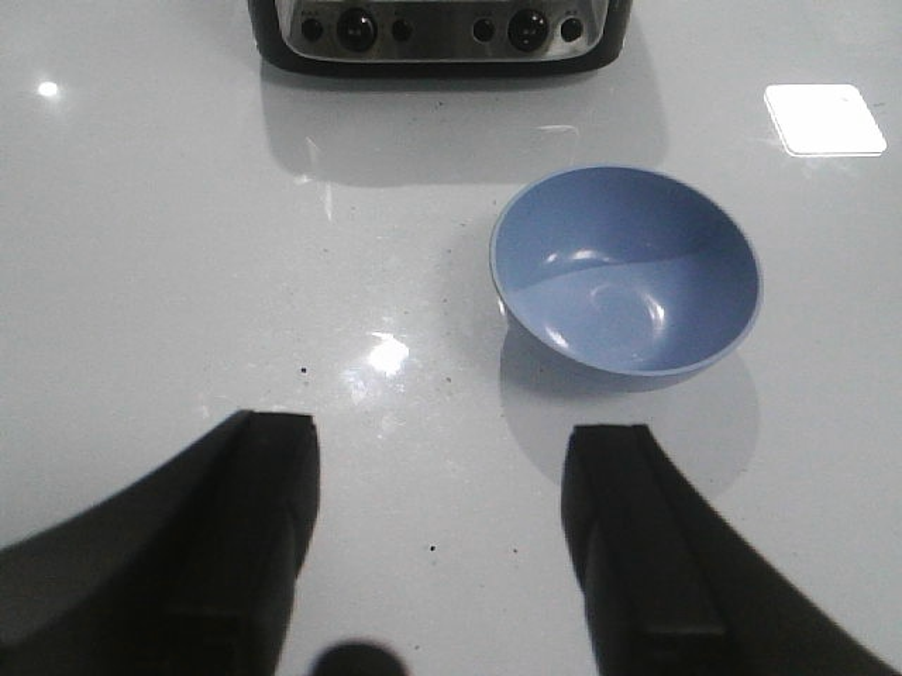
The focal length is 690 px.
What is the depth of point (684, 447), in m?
0.35
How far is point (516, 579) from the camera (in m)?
0.31
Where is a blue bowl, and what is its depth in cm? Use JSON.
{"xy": [622, 268], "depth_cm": 40.5}
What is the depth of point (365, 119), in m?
0.49
